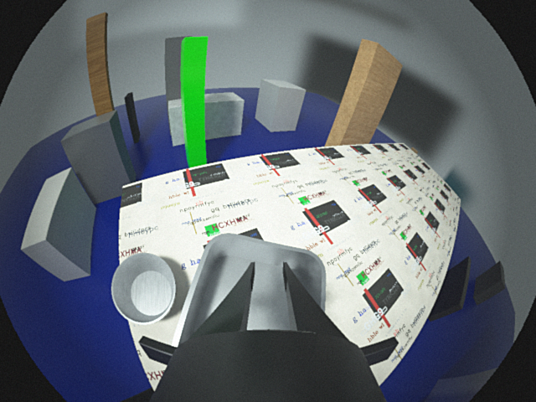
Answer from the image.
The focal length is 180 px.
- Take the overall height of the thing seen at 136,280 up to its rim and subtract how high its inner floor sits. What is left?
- about 3.6 centimeters
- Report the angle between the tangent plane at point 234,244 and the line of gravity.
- about 0°
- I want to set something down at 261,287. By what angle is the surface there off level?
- about 0°
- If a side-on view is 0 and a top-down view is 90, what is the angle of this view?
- about 47°
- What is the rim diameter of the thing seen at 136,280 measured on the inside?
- about 11.0 centimeters
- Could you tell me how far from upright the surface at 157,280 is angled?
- about 90°
